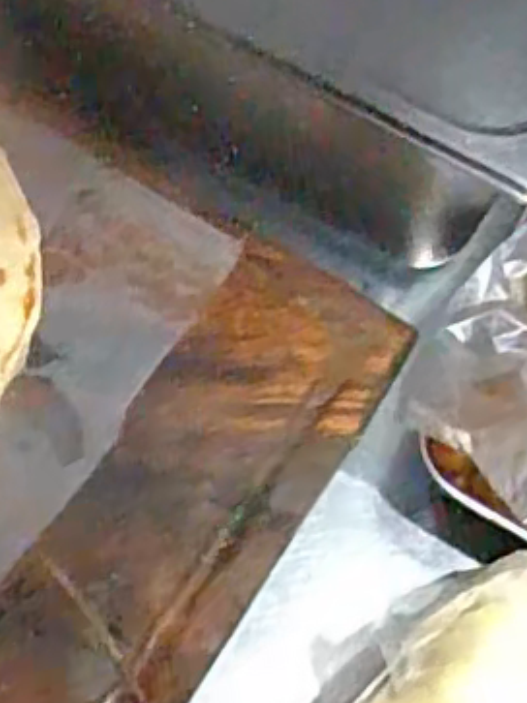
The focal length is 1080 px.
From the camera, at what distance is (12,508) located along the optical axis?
0.434m

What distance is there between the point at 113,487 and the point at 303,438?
8.3cm

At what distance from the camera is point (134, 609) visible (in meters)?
0.430

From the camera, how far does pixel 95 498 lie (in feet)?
1.449

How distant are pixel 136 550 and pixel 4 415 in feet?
0.259

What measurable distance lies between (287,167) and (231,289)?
0.205 feet

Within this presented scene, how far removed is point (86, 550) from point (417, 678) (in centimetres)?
13.5

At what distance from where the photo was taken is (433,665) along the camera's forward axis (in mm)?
397

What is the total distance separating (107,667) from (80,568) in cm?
3.8

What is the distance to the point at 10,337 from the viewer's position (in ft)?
1.542

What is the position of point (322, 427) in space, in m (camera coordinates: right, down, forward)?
(0.026, 0.032, 0.474)

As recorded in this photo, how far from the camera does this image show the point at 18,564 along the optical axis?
0.425 metres

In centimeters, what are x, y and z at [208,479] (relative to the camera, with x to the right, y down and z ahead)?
(-2.3, 5.2, 45.5)

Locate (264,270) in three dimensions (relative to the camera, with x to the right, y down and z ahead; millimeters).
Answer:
(0, -38, 501)

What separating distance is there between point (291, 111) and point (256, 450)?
155mm

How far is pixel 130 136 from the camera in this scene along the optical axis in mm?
511

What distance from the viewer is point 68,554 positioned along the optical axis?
0.431 m

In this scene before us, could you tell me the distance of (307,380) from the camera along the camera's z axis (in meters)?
0.483
